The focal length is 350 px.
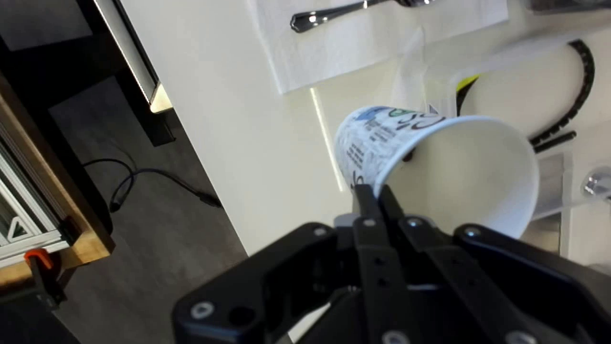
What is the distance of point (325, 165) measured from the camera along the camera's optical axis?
46.4cm

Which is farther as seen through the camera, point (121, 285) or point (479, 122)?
point (121, 285)

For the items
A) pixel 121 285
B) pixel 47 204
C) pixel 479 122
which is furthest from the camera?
pixel 121 285

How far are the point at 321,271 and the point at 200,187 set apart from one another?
138.7cm

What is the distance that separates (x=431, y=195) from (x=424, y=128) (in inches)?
3.48

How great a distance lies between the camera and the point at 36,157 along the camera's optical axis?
522 millimetres

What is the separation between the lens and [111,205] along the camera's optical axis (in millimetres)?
1355

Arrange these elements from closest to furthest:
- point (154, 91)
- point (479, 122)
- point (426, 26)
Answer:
point (479, 122) → point (426, 26) → point (154, 91)

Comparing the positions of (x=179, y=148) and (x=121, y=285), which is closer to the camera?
(x=179, y=148)

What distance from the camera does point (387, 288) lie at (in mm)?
86

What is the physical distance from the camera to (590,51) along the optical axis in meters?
0.438

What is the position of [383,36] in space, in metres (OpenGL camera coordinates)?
(0.086, 0.157, -0.400)

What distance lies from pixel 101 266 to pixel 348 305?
1.714 meters

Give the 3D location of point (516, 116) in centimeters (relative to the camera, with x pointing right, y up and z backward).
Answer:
(27.8, 7.6, -46.8)

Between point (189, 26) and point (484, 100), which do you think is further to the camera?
point (484, 100)

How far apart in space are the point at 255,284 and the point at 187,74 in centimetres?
35.0

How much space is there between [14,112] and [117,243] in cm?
111.6

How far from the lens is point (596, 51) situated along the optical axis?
1.457 ft

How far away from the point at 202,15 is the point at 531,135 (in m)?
0.449

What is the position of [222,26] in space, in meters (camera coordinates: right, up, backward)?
(-0.092, 0.157, -0.376)

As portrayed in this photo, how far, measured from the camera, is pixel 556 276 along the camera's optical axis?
9.8 cm

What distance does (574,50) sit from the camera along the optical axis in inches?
17.36

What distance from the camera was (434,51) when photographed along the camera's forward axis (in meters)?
0.416
